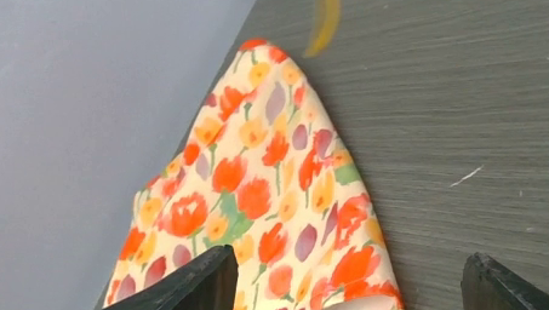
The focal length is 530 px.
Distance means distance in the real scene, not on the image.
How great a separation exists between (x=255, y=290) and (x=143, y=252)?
0.139 metres

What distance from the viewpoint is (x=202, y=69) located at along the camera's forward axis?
2.603ft

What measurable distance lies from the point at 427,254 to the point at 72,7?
1.824 feet

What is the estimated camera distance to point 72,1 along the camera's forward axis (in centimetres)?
69.2

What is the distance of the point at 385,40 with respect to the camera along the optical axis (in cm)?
47.0

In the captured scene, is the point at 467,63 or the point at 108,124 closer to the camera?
the point at 467,63

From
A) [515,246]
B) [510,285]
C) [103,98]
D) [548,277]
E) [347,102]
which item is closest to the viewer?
[510,285]

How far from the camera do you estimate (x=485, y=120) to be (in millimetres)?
339

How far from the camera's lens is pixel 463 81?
37.3cm

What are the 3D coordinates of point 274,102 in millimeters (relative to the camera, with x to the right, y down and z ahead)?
(2, -48, 502)

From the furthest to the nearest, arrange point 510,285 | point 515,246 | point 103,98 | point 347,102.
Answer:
point 103,98 > point 347,102 > point 515,246 > point 510,285

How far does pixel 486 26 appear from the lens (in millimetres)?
384

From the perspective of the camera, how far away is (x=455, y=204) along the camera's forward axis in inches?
12.68

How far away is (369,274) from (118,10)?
545 millimetres

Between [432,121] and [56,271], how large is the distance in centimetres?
52.1

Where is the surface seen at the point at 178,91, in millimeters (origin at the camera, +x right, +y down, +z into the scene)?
(-129, -87, 773)

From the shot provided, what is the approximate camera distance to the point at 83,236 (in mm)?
702

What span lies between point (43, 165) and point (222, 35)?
1.001ft

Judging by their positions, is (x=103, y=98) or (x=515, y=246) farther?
(x=103, y=98)

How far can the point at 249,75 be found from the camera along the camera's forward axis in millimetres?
553

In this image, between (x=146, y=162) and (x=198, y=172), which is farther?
(x=146, y=162)

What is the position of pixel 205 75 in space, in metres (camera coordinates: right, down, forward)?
(-0.095, -0.113, 0.795)

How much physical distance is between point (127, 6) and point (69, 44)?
0.090m
